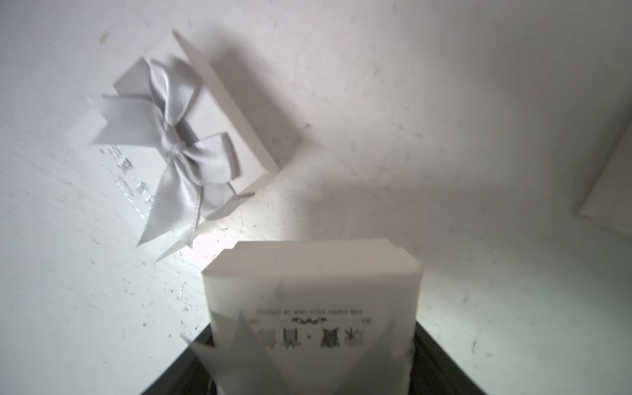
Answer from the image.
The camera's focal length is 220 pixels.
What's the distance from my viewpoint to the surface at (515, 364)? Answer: Around 14.2cm.
